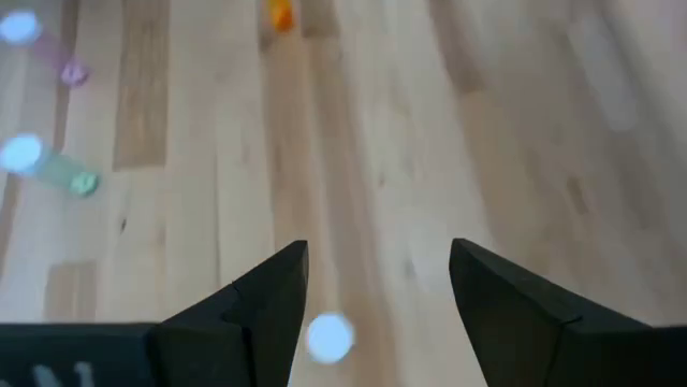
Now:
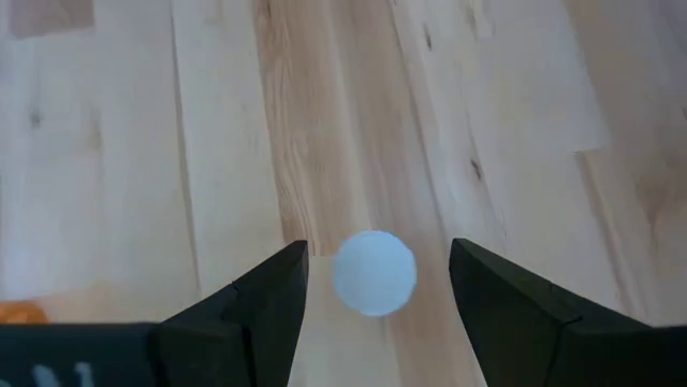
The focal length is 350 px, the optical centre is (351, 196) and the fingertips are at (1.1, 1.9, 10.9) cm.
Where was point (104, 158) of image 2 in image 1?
[166, 248]
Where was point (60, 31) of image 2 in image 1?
[145, 166]
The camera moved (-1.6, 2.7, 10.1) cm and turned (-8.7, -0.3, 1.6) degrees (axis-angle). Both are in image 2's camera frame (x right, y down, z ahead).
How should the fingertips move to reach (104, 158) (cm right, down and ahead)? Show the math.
Same point in image 1: (166, 248)
Lens distortion: small
Without the rotation = (166, 248) rotated by (8.7, 0.3, -1.6) degrees = (171, 199)
Parallax in x = 171 - 104 = 67 px
Pixels from centre = 171 - 351 = -180 px
Depth = (focal length * move right - pixels from centre * move ahead) / parallax = (350 * (-1.6) - (-180) * 10.1) / 67 = (-560 - (-1818)) / 67 = 1258 / 67 = 18.8 cm
Right of the camera = (x - centre x) * depth / focal length = (104 - 351) * 18.8 / 350 = -13.3 cm
Down from the camera = (y - centre y) * depth / focal length = (158 - 196) * 18.8 / 350 = -2.0 cm
From the fingertips = (right, down, depth) - fingertips = (-13.3, -2.0, 18.8) - (1.1, 1.9, 10.9) = (-14.4, -3.9, 7.9) cm
If I closed now, would that point be between the fingertips? no
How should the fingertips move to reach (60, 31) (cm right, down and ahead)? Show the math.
Same point in image 1: (145, 166)
Lens distortion: small
Without the rotation = (145, 166) rotated by (8.7, 0.3, -1.6) degrees = (141, 117)
Parallax in y = 117 - 31 = 86 px
Pixels from centre = 117 - 196 = -79 px
Depth = (focal length * move down - pixels from centre * move ahead) / parallax = (350 * 2.7 - (-79) * 10.1) / 86 = (945 - (-797.9)) / 86 = 1742.9 / 86 = 20.3 cm
Right of the camera ~ -17.1 cm
Down from the camera ~ -9.6 cm
From the fingertips = (right, down, depth) - fingertips = (-17.1, -9.6, 20.3) - (1.1, 1.9, 10.9) = (-18.2, -11.5, 9.4) cm
If I closed now, would that point be between the fingertips? no
